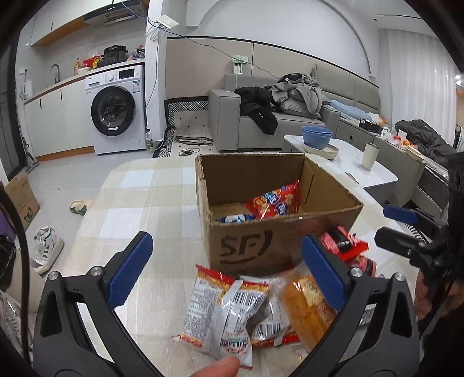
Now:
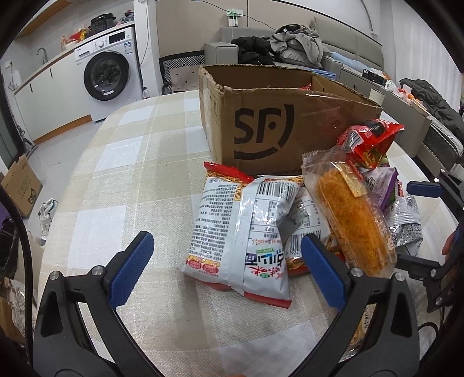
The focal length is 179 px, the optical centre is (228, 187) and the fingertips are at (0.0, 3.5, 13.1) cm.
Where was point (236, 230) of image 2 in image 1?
[215, 324]
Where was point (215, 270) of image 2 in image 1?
[199, 345]
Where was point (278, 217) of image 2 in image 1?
[246, 319]
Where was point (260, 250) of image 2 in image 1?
[231, 338]
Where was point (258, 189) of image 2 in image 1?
[234, 297]
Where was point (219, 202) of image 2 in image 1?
[205, 302]
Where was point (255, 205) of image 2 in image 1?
[230, 310]
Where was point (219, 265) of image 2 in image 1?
[203, 343]
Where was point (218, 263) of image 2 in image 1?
[202, 342]
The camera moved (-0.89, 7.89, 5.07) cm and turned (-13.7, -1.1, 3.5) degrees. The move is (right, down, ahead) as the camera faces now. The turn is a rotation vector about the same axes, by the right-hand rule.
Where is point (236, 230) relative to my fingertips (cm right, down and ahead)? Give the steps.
In image 1: (215, 324)
Lens distortion: too large to triangulate
Estimated depth ≈ 15.2 cm
Right of the camera = (x - centre x) * depth / focal length = (236 - 228) * 15.2 / 179 = 0.7 cm
Down from the camera = (y - centre y) * depth / focal length = (230 - 187) * 15.2 / 179 = 3.7 cm
Offset = (right, down, depth) - fingertips = (0.7, 3.7, 15.2) - (0.0, 3.5, 13.1) = (0.7, 0.2, 2.1) cm
Between the fingers? no
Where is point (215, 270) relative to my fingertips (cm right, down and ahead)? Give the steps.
In image 1: (199, 345)
Lens distortion: too large to triangulate
Estimated depth ≈ 14.1 cm
Right of the camera ≈ -1.1 cm
Down from the camera ≈ 7.1 cm
Offset = (right, down, depth) - fingertips = (-1.1, 7.1, 14.1) - (0.0, 3.5, 13.1) = (-1.1, 3.6, 1.0) cm
Between the fingers? no
